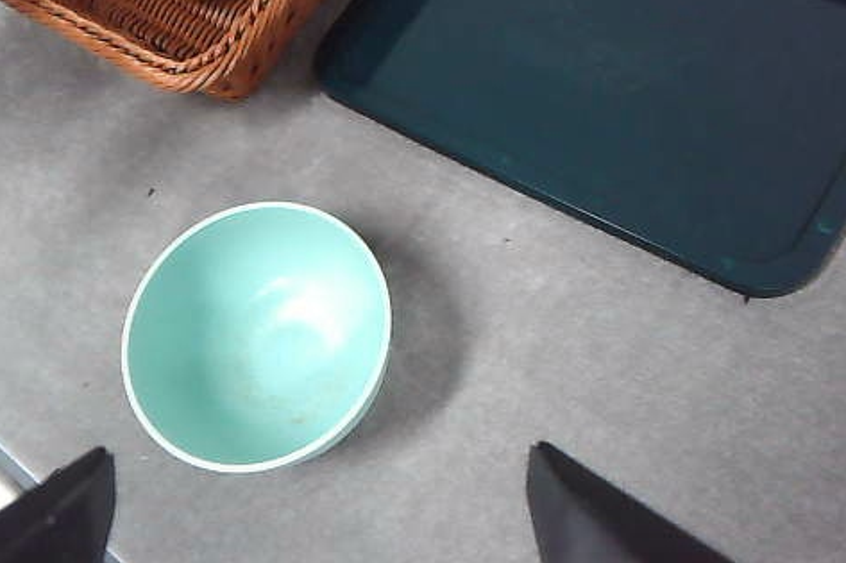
What's the move from fingertips to the dark tray seen at (x=666, y=83), per gripper axis? [cm] Use a full sentence. The fingertips will meet the dark tray seen at (x=666, y=83) after a gripper-frame move of 16.5 cm right, 1.9 cm up and 28.9 cm forward.
